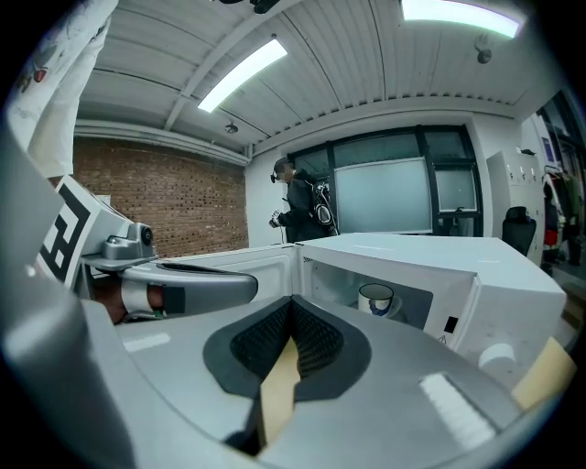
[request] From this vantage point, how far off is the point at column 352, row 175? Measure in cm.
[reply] 228.2 cm.
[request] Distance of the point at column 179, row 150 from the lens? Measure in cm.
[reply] 190.3 cm.
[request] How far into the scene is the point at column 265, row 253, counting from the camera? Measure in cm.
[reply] 31.1 cm.
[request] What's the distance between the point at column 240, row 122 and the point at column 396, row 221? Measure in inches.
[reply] 126.2 in.
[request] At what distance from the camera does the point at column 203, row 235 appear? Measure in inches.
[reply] 100.8 in.
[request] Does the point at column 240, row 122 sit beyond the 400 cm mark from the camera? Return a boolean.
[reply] False
